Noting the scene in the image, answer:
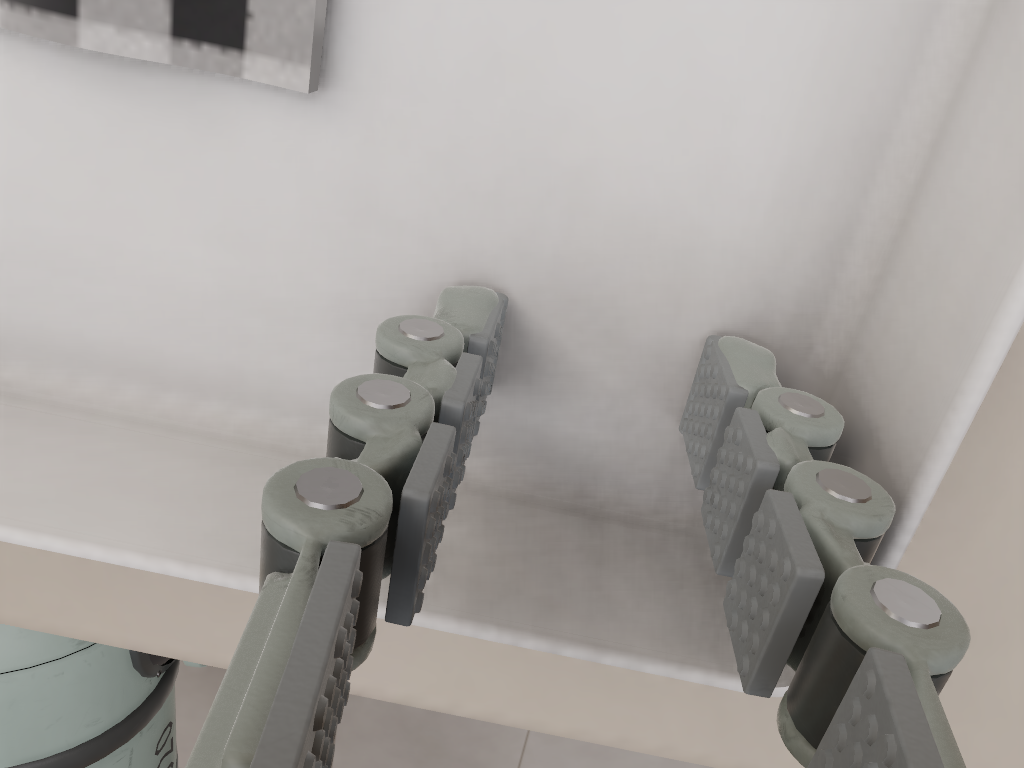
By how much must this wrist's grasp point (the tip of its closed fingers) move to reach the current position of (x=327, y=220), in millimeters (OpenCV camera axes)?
(-51, -36, 9)

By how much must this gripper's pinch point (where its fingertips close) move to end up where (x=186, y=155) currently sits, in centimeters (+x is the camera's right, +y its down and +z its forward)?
(-7.8, -4.8, 0.6)

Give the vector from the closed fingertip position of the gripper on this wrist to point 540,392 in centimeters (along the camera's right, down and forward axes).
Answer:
(-0.9, -0.2, 2.2)

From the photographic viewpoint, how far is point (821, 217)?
0.15m

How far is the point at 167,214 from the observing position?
0.527 feet

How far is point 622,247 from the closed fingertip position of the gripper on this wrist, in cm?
3.2

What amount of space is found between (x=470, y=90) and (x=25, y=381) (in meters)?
0.12

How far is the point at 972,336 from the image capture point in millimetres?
113

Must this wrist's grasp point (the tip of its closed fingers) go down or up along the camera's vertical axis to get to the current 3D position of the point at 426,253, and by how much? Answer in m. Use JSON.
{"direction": "up", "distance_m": 0.030}

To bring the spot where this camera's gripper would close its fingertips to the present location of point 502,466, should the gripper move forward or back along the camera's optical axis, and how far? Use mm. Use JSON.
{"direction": "forward", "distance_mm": 30}

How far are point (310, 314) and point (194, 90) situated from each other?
0.05 metres

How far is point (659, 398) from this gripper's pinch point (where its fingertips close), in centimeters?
2.5

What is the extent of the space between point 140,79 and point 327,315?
5.5cm

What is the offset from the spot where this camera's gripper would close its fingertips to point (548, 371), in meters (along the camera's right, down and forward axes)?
(-0.008, -0.007, 0.020)

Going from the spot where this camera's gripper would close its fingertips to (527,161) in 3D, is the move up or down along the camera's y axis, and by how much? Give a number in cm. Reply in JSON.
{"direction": "up", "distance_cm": 4.5}

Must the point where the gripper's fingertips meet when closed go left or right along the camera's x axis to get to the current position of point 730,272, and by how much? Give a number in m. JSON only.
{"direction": "right", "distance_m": 0.027}

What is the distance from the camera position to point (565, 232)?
15.5cm

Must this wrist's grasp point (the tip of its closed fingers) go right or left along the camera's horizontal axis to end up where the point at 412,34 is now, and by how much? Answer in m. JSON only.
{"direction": "left", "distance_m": 0.033}

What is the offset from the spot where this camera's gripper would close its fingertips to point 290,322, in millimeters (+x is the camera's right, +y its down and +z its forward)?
(-62, -17, 20)

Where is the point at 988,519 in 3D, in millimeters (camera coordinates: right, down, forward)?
(106, 30, 179)
